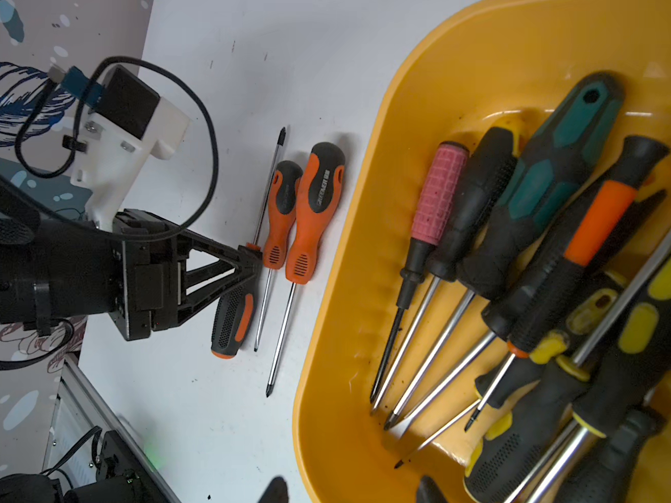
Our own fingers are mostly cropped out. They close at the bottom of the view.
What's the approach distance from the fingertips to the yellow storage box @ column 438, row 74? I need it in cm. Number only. 14.5
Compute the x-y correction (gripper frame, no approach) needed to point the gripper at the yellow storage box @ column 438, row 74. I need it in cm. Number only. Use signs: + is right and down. 4.6, -10.5
